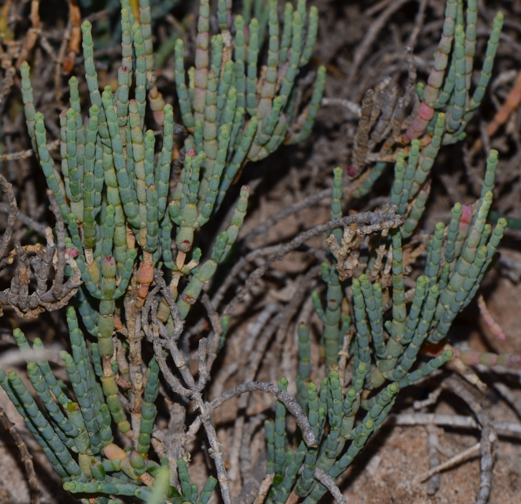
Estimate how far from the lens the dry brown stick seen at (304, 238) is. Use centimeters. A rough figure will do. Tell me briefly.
The dry brown stick seen at (304, 238) has a depth from the camera of 33 cm.
